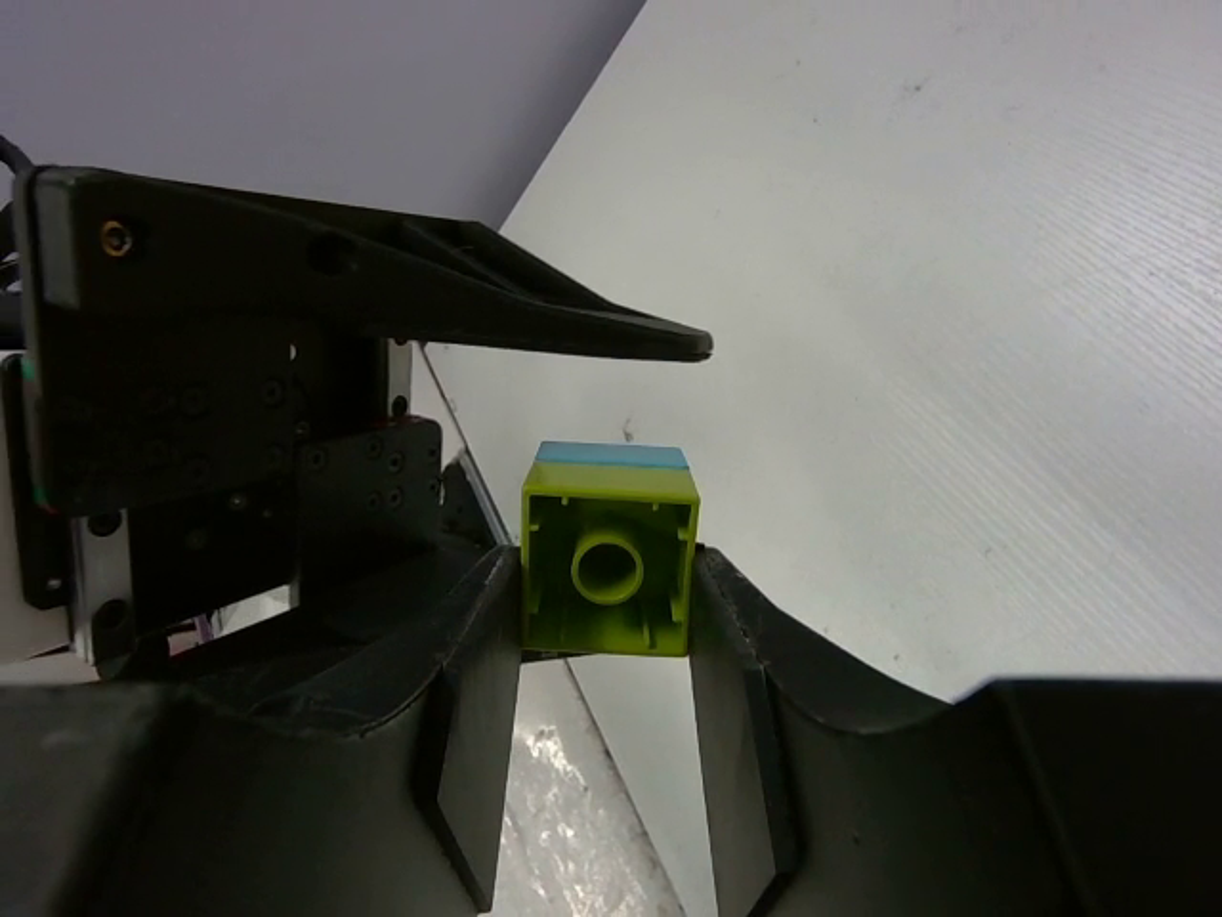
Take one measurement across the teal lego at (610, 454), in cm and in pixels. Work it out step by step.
Real span ≈ 3.0 cm
Opposite edges: (537, 451), (684, 458)
Span in pixels = √((684 - 537)² + (458 - 451)²) = 147 px
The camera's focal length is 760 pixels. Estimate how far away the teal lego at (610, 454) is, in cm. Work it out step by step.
Distance = focal length × real span / span in pixels = 760 × 3.0 / 147 = 15.5 cm
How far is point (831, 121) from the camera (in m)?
0.459
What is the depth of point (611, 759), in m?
0.486
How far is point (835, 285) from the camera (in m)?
0.435
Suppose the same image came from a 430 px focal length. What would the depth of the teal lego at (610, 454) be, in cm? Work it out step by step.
Distance = focal length × real span / span in pixels = 430 × 3.0 / 147 = 8.8 cm
